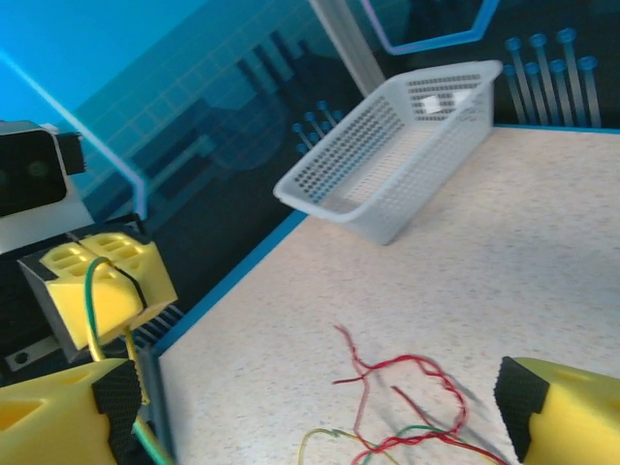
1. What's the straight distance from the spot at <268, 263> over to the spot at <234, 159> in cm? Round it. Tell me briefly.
Looks like 22 cm.
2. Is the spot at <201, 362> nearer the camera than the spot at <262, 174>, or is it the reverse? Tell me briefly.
Going with the spot at <201, 362>.
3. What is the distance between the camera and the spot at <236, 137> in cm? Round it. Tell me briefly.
Roughly 75 cm.
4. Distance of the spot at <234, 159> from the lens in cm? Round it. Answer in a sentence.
Its depth is about 76 cm.
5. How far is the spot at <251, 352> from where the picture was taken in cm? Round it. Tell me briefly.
Somewhere near 58 cm.
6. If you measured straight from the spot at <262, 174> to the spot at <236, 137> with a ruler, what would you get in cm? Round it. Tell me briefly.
9 cm
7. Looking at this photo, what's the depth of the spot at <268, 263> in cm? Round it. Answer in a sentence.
The camera is 73 cm from the spot at <268, 263>.
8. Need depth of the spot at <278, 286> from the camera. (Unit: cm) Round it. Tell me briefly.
Approximately 66 cm.
